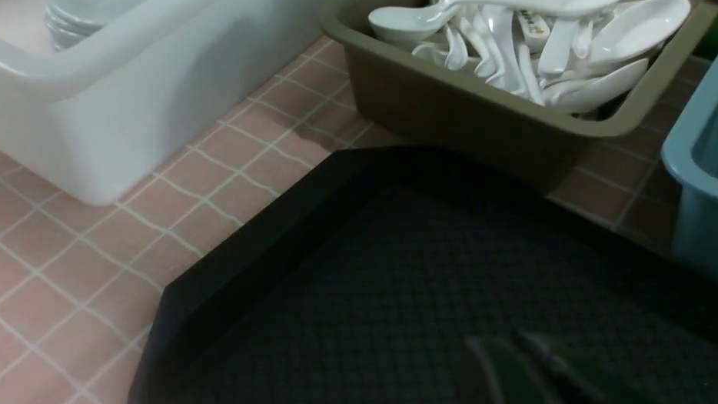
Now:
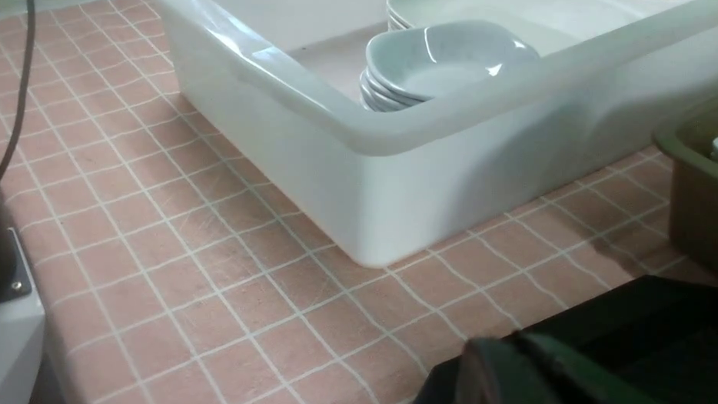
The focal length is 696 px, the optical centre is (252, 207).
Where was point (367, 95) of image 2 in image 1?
[53, 32]
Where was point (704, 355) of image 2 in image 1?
[397, 208]
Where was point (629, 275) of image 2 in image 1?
[328, 151]
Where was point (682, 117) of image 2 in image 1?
out of view
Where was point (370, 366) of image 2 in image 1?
[113, 304]
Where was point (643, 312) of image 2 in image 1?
[339, 185]
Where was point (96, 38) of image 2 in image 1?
out of view
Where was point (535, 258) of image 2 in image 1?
[250, 157]
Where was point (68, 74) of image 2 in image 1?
out of view
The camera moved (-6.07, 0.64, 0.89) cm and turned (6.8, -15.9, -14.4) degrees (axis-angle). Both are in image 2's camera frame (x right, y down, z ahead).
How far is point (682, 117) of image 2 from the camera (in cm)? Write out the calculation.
Match in image 1: out of view, so can't triangulate
Depth by eye ≈ 50.3 cm
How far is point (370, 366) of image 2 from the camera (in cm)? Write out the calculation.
Match in image 1: (113, 304)
Lens distortion: small
With the camera's turn undone = (113, 304) rotated by (-6.8, 15.9, 14.4) degrees = (275, 373)
Shift in x = 275 - 370 = -95 px
Pixels from centre = 275 - 252 = 23 px
Depth = (focal length * move right - pixels from centre * move ahead) / shift = (696 * (-6.07) - 23 * 0.89) / (-95) = (-4224.72 - 20.47) / (-95) = -4245.19 / (-95) = 44.7 cm
